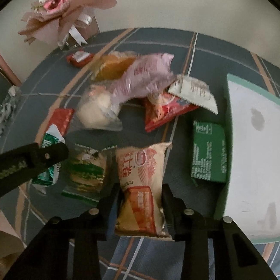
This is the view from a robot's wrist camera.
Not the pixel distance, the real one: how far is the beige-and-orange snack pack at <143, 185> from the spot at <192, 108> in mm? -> 102
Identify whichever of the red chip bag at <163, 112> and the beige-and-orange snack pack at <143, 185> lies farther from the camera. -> red chip bag
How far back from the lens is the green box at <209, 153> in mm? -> 120
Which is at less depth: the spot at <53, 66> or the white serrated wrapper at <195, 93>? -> white serrated wrapper at <195, 93>
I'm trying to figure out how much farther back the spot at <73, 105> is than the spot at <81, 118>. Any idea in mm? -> 62
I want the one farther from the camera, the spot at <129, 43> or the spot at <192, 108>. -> spot at <129, 43>
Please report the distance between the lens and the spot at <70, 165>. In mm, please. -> 140
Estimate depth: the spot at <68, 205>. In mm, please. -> 138
